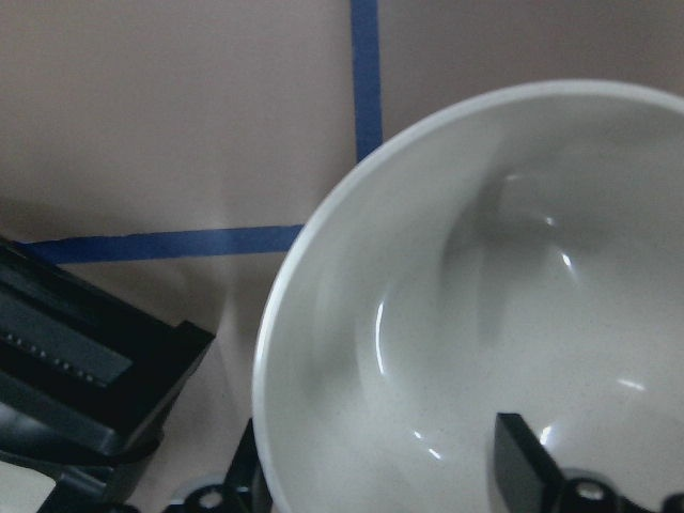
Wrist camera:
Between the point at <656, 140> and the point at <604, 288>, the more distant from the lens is the point at <604, 288>.
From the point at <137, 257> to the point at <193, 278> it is 2.3 cm.
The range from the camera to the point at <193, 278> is 19.0 cm.
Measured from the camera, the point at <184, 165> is 18.4 cm away.
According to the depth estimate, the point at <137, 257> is 18.9 cm from the camera.
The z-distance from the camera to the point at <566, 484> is 11.1 cm.
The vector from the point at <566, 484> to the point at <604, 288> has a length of 9.6 cm.
